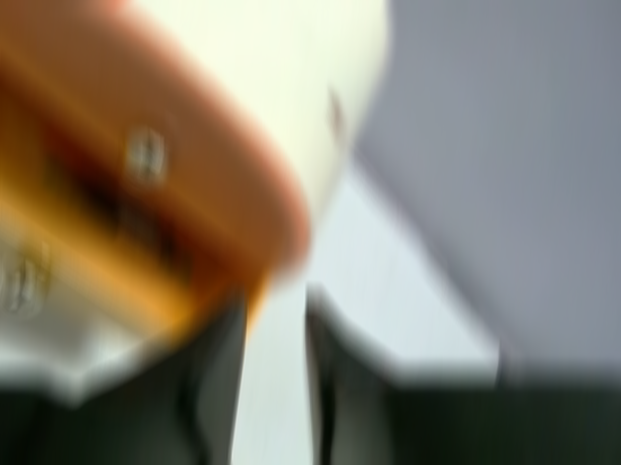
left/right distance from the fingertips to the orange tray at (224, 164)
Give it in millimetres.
Should be 23 mm to the left.
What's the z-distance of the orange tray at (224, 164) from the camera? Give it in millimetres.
About 195 mm from the camera.
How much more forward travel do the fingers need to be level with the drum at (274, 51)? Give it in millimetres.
110 mm in the pointing direction.
